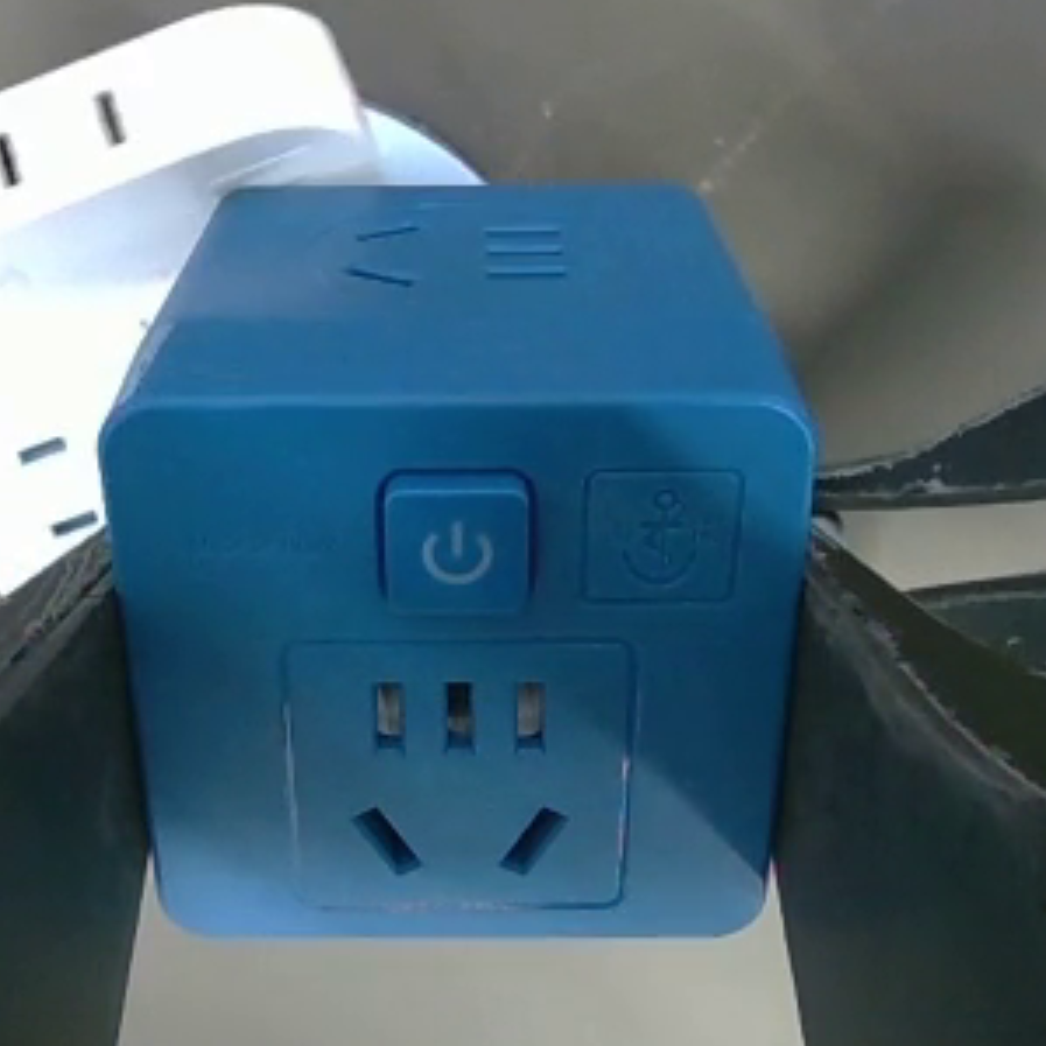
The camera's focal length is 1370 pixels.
<question>How wide is the blue socket cube where the fingers would close on it?</question>
<answer>Just about 5.7 cm.</answer>
